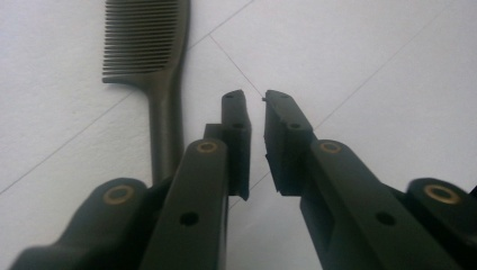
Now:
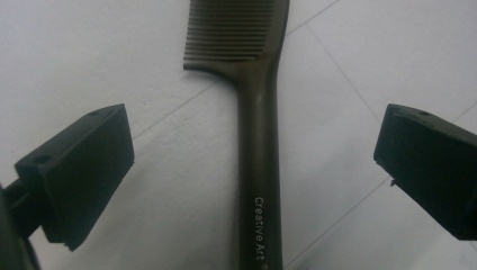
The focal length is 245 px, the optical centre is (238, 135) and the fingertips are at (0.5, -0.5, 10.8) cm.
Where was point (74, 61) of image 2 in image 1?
[9, 81]
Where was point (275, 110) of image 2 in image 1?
[178, 111]
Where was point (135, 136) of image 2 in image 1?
[68, 140]
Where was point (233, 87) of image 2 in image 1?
[145, 94]
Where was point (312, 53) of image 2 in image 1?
[215, 59]
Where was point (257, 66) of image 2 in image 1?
[162, 76]
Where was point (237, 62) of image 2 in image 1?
[147, 73]
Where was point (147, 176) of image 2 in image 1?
[80, 172]
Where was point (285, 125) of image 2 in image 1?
[193, 121]
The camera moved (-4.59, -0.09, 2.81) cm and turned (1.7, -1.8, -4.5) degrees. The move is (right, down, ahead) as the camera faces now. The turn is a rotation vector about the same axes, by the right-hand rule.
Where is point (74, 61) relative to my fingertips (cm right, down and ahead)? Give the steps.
In image 1: (9, 81)
Lens distortion: small
Corrected for the turn = (9, 81) rotated by (-1.7, 1.8, 4.5) degrees = (29, 73)
Disparity in x = 29 - 74 = -45 px
Pixels from centre = 29 - 238 = -209 px
Depth = (focal length · move right - pixels from centre · move ahead) / disparity = (245 · (-4.59) - (-209) · 2.81) / (-45) = (-1124.55 - (-587.29)) / (-45) = -537.26 / (-45) = 11.9 cm
Right of the camera = (x - centre x) · depth / focal length = (74 - 238) · 11.9 / 245 = -8.0 cm
Down from the camera = (y - centre y) · depth / focal length = (61 - 135) · 11.9 / 245 = -3.6 cm
Offset = (right, down, depth) - fingertips = (-8.0, -3.6, 11.9) - (0.5, -0.5, 10.8) = (-8.5, -3.1, 1.1) cm
If I closed now, would that point be between the fingertips? no
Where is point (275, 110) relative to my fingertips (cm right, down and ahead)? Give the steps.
In image 1: (178, 111)
Lens distortion: small
Corrected for the turn = (178, 111) rotated by (-1.7, 1.8, 4.5) degrees = (188, 114)
Disparity in x = 188 - 275 = -87 px
Pixels from centre = 188 - 238 = -50 px
Depth = (focal length · move right - pixels from centre · move ahead) / disparity = (245 · (-4.59) - (-50) · 2.81) / (-87) = (-1124.55 - (-140.5)) / (-87) = -984.05 / (-87) = 11.3 cm
Right of the camera = (x - centre x) · depth / focal length = (275 - 238) · 11.3 / 245 = 1.7 cm
Down from the camera = (y - centre y) · depth / focal length = (110 - 135) · 11.3 / 245 = -1.2 cm
Offset = (right, down, depth) - fingertips = (1.7, -1.2, 11.3) - (0.5, -0.5, 10.8) = (1.2, -0.7, 0.5) cm
If I closed now, would that point be between the fingertips? maybe
